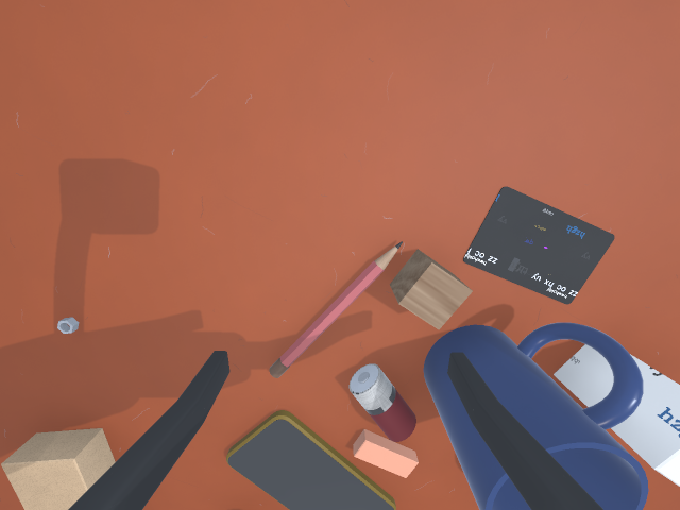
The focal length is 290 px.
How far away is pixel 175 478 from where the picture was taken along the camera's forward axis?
246mm

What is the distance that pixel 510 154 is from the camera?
0.178 m

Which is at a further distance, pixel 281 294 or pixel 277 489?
pixel 277 489

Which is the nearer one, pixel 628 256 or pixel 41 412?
pixel 628 256

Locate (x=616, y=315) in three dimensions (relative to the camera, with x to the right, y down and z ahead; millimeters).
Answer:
(197, 43, 208)

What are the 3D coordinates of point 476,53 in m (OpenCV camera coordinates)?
(0.076, -0.112, 0.163)

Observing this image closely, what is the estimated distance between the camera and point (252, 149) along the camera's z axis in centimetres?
17.5

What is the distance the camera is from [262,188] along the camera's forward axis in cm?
18.1

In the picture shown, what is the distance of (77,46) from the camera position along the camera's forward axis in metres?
0.159

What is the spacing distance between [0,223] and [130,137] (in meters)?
0.105

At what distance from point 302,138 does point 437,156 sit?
0.082m

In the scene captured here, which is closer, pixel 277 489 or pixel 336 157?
pixel 336 157

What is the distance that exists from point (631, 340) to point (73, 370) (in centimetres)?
41.1

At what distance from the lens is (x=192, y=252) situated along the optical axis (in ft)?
0.630

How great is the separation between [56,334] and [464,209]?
0.964 ft

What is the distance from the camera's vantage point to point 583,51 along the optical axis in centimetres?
16.3

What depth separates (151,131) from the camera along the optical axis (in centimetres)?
17.2

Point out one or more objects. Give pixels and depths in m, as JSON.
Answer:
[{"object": "block", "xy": [385, 454], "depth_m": 0.227}, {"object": "pencil", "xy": [333, 312], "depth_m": 0.195}, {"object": "card", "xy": [537, 245], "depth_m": 0.193}, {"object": "cube", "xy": [428, 289], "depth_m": 0.168}, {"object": "battery", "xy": [383, 403], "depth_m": 0.196}, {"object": "phone", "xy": [303, 469], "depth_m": 0.234}]
